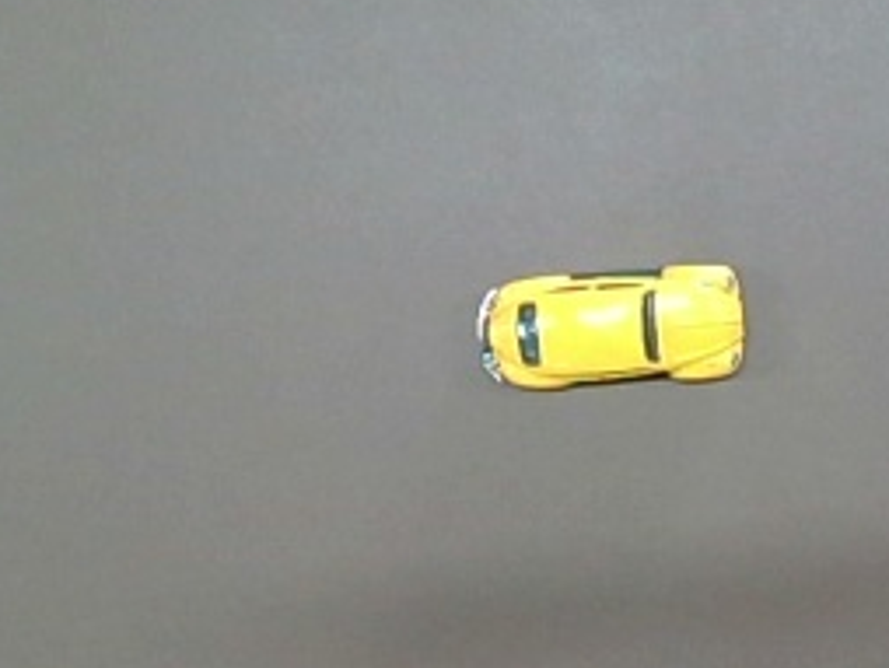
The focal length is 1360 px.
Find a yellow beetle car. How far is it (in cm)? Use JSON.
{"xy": [614, 323], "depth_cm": 54.3}
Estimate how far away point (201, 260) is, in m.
0.584
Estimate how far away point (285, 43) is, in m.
0.572
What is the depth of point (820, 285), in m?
0.576
